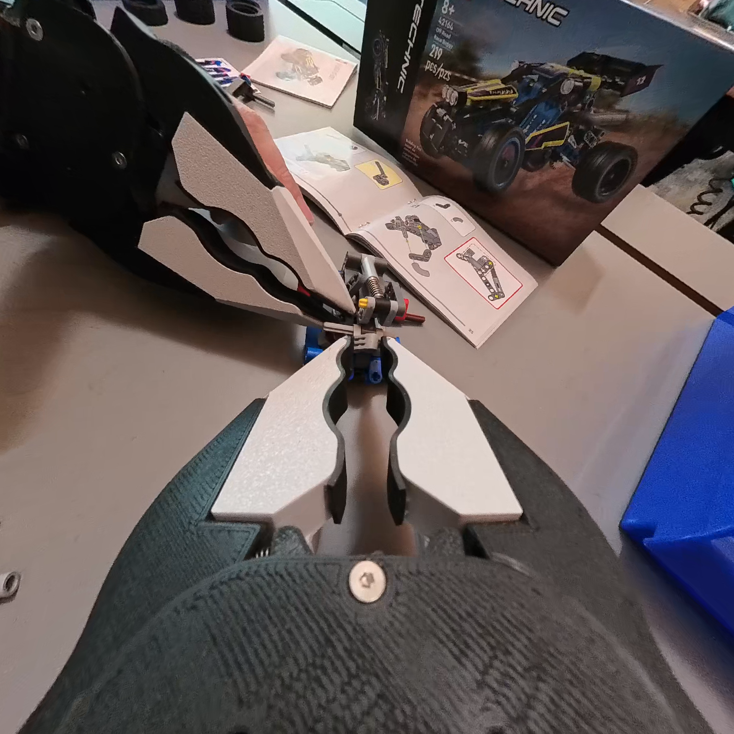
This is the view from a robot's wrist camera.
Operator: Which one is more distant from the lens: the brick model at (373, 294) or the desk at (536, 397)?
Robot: desk
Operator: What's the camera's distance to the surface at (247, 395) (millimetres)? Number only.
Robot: 168
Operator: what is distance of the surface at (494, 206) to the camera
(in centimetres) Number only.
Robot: 28.0
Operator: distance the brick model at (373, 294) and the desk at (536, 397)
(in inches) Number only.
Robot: 5.3
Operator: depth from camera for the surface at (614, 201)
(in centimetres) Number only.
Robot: 22.5
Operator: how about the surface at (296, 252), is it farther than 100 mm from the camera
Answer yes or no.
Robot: Yes.
